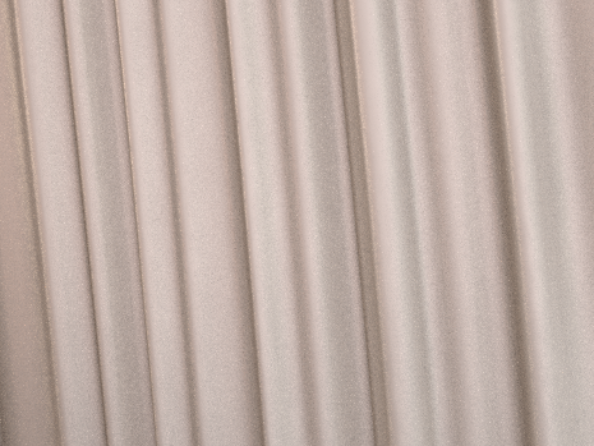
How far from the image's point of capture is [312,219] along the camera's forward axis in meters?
0.91

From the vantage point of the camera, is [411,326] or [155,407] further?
[155,407]

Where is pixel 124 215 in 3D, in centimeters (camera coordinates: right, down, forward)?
(-16, -1, 103)

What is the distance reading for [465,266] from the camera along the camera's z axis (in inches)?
33.8

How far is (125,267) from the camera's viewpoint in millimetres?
1034

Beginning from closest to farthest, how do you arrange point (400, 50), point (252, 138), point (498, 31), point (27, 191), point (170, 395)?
point (498, 31) → point (400, 50) → point (252, 138) → point (170, 395) → point (27, 191)

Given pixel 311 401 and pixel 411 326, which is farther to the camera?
pixel 311 401

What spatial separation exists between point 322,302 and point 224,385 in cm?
12

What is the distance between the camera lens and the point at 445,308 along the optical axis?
874 millimetres

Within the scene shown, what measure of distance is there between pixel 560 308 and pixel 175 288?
0.33 meters

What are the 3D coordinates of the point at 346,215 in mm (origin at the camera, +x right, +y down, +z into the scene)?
(40, -7, 923)

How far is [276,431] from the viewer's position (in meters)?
0.94

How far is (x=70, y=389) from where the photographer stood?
106 cm

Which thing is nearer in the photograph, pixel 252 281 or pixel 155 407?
pixel 252 281

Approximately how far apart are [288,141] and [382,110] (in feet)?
0.31

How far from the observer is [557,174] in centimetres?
81

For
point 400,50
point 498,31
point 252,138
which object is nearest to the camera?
point 498,31

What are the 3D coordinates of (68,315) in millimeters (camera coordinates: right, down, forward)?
(-214, 86, 1052)

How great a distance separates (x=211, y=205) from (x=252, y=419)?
0.60 ft

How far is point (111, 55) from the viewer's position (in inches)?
40.0

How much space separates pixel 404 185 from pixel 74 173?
1.11 feet

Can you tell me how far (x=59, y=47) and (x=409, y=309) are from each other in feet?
1.35

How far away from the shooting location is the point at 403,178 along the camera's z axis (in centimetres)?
86
